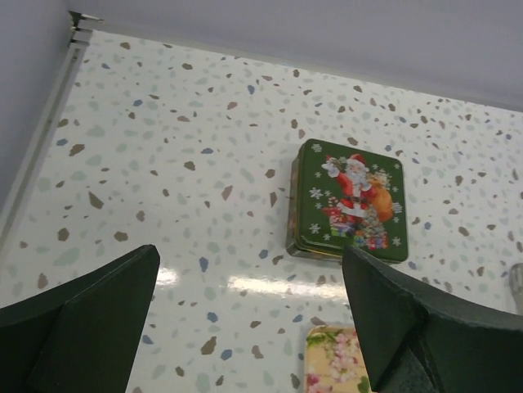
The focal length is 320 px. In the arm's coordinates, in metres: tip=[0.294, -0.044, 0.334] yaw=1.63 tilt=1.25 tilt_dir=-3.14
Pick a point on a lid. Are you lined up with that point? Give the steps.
Lid: at (351, 188)
Where the gripper would land if it went straight down: (219, 306)
Error right in the picture ~ 0.182 m
Error up in the picture ~ 0.163 m
Picture right, in the arm's axes = (cos(yaw), sin(yaw)) = (cos(1.63), sin(1.63)) = (-0.059, 0.998)
Picture up, in the arm's axes = (-sin(yaw), cos(yaw)) = (-0.998, -0.059)
Move = error right * picture right + error up * picture up = 0.182 * (-0.059, 0.998) + 0.163 * (-0.998, -0.059) = (-0.173, 0.172) m
Goal = tip + move = (0.294, -0.044) + (-0.173, 0.172) = (0.121, 0.128) m
Distance to move = sqrt((-0.173)**2 + 0.172**2) = 0.244 m
Lined up (within 0.02 m)? 0.244 >= 0.02, so no
